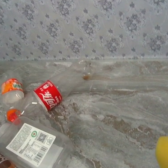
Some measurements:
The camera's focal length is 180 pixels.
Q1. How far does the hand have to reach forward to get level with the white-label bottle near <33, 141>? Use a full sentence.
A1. Projected onto the approach axis, the distance from the fingertips to the white-label bottle near <33, 141> comes to 18.2 centimeters.

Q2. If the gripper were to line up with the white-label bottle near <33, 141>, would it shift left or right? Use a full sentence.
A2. To center on the white-label bottle near <33, 141>, the arm must translate left.

